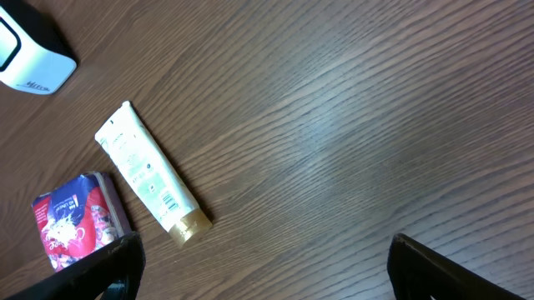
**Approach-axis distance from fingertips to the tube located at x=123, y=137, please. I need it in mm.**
267 millimeters

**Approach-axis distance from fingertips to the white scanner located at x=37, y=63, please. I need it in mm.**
315 millimeters

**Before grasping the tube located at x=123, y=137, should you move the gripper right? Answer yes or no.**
No

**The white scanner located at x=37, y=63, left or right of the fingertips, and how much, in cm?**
Left 31.8 centimeters

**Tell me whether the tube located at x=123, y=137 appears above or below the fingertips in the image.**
Above

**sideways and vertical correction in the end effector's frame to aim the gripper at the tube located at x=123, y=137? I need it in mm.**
Left 194 millimeters; down 67 millimeters

